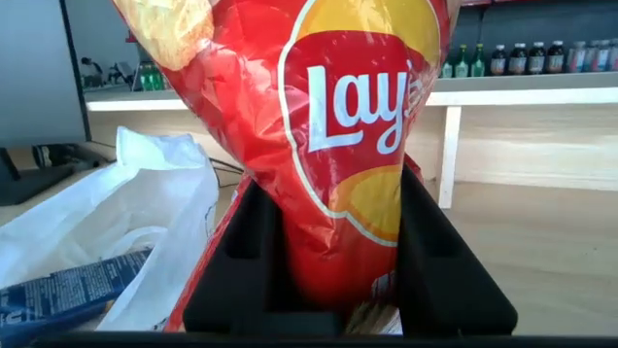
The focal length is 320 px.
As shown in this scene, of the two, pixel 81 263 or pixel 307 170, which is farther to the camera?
pixel 81 263

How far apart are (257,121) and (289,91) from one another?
0.010 meters

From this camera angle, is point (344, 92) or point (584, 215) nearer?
point (344, 92)

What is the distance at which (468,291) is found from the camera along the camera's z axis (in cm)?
6.8

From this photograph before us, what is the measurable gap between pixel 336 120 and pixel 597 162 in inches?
21.07

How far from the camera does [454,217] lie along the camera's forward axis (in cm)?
42.2

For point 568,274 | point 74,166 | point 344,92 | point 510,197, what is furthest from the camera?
point 74,166

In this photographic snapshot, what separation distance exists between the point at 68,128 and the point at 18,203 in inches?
6.80

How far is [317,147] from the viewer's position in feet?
0.229

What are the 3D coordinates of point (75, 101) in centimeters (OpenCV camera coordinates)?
(-43.7, -13.6, 58.2)

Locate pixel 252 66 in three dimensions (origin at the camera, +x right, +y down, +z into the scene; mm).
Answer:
(-12, -23, 66)

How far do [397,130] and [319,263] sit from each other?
0.128ft

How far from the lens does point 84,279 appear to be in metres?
0.309

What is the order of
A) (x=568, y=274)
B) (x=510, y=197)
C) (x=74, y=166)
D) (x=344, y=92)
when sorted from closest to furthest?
(x=344, y=92), (x=568, y=274), (x=510, y=197), (x=74, y=166)

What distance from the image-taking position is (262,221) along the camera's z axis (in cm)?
8.7

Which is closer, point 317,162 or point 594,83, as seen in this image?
point 317,162

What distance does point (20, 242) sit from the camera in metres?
0.347

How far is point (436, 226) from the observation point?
8.6 cm

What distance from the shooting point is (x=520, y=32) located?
63.75 inches

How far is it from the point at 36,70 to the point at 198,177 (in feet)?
1.582

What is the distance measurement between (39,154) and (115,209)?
505 millimetres

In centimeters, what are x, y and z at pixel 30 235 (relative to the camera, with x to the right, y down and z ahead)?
(-32.0, 7.1, 35.6)

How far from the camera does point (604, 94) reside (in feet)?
1.136
